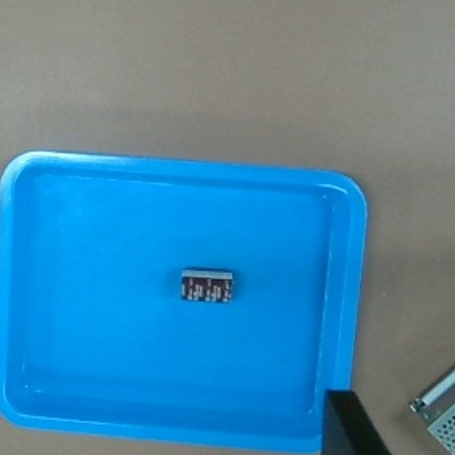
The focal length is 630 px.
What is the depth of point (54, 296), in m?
0.602
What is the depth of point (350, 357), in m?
0.569
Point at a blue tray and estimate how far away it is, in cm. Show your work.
Location: (102, 352)
Opposite edges: (165, 439), (186, 162)
Size in the image = sqrt((186 - 165)^2 + (439 - 162)^2) = 278 px
Actual size: about 25.7 cm
Distance = focal length * actual size / size in the image = 630 * 25.7 / 278 = 58.2 cm
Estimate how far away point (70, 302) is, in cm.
60.2
